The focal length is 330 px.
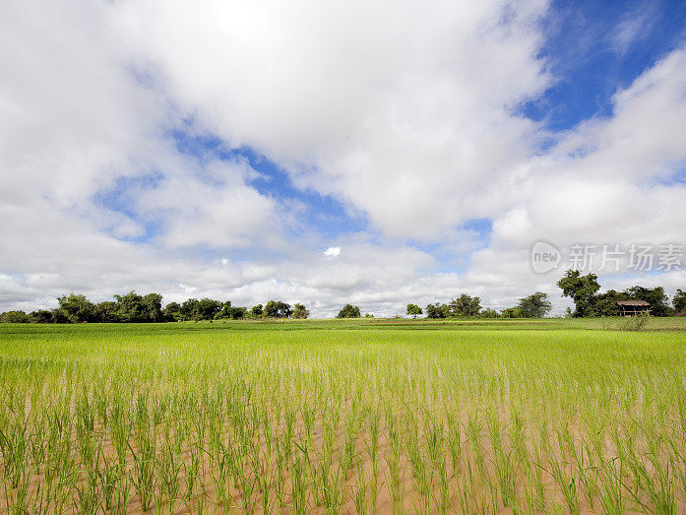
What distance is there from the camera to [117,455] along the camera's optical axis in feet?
11.3

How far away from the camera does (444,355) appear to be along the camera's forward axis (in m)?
9.46

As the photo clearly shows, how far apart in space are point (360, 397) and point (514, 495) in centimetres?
253

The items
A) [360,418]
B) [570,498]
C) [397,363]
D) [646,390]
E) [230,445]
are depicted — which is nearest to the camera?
[570,498]

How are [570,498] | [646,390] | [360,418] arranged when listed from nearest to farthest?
[570,498] < [360,418] < [646,390]

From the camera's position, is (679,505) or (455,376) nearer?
(679,505)

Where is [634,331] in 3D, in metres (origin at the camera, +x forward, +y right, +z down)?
(23.43, 21.38, 5.48)

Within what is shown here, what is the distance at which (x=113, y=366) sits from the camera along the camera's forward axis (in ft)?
25.2

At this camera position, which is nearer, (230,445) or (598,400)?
(230,445)

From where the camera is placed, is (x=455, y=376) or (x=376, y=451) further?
(x=455, y=376)

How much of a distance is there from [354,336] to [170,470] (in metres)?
16.0

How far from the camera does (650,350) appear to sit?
10.2m

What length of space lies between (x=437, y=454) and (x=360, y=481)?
2.80 feet

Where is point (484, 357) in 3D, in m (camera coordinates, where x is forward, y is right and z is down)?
(8.78, 3.84, 2.73)

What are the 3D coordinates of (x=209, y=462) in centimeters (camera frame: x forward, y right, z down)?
(328, -129, 200)

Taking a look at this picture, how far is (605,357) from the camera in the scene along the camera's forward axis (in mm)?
8513

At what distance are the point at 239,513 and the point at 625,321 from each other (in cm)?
3902

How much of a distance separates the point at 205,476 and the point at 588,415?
438 centimetres

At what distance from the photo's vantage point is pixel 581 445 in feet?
9.70

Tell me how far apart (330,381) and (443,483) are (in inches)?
142

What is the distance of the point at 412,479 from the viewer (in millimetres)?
2874

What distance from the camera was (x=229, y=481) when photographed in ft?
9.21

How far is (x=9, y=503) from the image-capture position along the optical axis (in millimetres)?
2650
